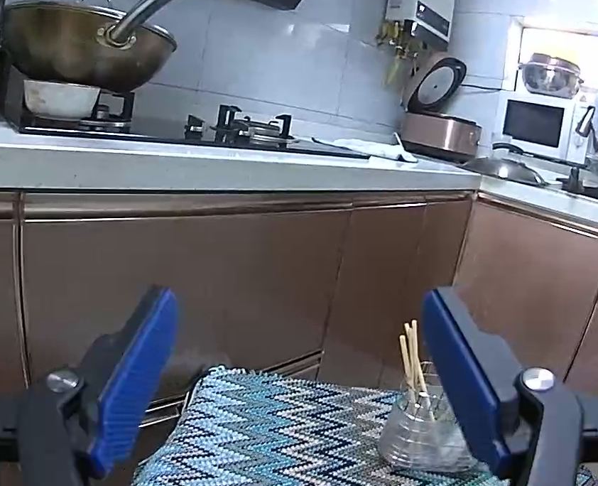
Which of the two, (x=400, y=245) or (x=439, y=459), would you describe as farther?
(x=400, y=245)

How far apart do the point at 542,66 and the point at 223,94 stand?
1.271m

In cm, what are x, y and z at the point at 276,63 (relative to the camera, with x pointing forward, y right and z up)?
(126.1, -7.0, 54.9)

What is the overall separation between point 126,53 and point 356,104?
114.8cm

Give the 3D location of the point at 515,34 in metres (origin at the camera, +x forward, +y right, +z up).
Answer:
(1.562, 0.949, 0.870)

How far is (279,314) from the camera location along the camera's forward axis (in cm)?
75.6

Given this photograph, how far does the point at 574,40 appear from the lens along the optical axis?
143.2 centimetres

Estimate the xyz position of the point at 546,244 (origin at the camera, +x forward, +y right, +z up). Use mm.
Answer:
(1084, 691, -25)

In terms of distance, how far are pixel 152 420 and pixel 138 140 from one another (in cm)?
42.2

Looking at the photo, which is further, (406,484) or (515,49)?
(515,49)

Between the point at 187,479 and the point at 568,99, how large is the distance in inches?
68.41

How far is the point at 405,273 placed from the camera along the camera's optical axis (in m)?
1.045

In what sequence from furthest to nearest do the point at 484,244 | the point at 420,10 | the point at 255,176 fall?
the point at 420,10 > the point at 484,244 > the point at 255,176

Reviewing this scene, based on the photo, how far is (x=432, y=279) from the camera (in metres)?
1.182

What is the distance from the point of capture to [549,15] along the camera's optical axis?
142.7cm

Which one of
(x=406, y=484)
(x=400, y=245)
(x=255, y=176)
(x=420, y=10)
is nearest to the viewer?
(x=406, y=484)

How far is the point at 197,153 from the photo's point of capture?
0.545 m

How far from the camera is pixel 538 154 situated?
4.972 ft

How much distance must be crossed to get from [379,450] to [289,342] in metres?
0.308

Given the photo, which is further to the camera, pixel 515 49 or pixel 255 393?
pixel 515 49

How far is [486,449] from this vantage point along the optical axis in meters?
0.083

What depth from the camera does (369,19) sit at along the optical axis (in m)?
1.480

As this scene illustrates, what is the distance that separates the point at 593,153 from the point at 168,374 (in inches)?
59.72
